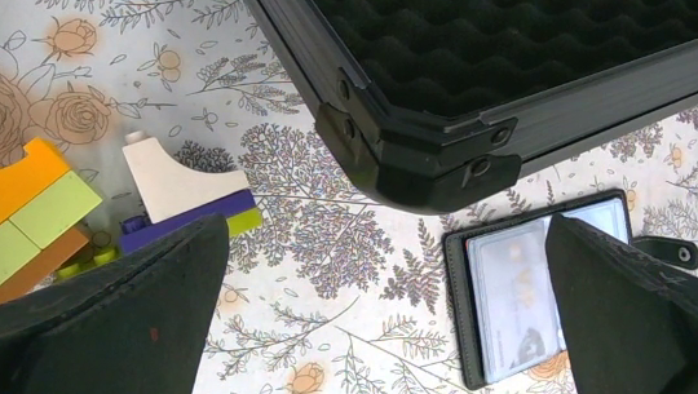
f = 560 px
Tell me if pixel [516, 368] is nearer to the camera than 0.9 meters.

Yes

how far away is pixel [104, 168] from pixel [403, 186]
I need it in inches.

7.5 inches

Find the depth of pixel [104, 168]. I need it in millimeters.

287 millimeters

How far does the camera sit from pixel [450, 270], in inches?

13.9 inches

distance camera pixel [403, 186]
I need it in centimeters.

15.4 centimeters

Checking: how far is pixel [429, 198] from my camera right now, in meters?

0.155 meters

